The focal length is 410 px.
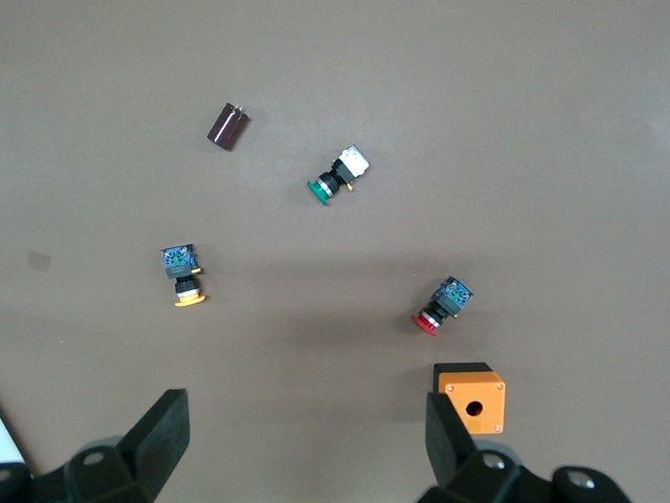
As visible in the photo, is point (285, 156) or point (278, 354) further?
point (278, 354)

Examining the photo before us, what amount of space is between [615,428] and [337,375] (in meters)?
0.415

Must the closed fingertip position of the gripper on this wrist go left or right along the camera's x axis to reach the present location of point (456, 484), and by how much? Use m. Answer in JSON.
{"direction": "right", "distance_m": 0.040}

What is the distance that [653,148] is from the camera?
1.742 ft

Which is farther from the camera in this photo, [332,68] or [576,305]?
[576,305]

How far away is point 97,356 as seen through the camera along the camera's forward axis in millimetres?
567

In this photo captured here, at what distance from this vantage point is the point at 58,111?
520 millimetres

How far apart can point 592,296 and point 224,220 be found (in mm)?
516

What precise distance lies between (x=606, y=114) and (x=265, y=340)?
0.546 m

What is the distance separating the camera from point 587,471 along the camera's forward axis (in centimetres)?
9.9

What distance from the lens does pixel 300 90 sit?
1.699 ft

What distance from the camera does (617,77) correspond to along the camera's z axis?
518 millimetres

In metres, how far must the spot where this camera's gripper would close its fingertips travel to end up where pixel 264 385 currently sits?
0.440

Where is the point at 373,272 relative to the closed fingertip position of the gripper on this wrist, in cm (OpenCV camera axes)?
(5.9, -3.3, 38.8)

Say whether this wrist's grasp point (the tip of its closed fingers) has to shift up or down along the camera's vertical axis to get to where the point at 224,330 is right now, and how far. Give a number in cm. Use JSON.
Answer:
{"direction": "down", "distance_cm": 4.8}

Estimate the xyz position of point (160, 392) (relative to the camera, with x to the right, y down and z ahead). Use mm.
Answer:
(-253, 199, 575)

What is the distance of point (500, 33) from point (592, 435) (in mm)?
577

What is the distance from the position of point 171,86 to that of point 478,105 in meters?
0.397

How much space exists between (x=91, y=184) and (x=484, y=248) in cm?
53.2

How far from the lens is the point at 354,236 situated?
21.45 inches

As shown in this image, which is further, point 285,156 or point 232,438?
point 232,438

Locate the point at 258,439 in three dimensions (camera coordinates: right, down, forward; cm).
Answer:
(-11.6, 27.1, 58.6)

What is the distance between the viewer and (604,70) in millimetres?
517

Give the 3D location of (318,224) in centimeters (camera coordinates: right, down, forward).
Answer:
(-2.5, -3.8, 54.2)

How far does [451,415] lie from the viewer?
0.126m
